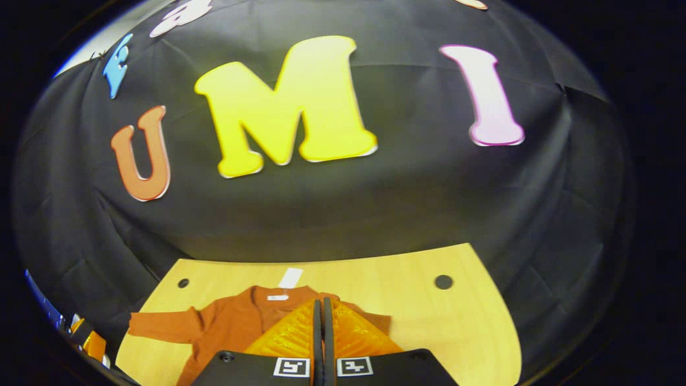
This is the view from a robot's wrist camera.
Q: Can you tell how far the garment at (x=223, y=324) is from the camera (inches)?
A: about 14.4 inches
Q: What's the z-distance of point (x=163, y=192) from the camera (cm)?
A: about 45.1 centimeters
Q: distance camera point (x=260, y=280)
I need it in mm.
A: about 543 millimeters
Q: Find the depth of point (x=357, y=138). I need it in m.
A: about 0.427 meters
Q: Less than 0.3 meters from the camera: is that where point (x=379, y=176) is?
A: no
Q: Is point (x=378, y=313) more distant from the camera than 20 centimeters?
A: yes
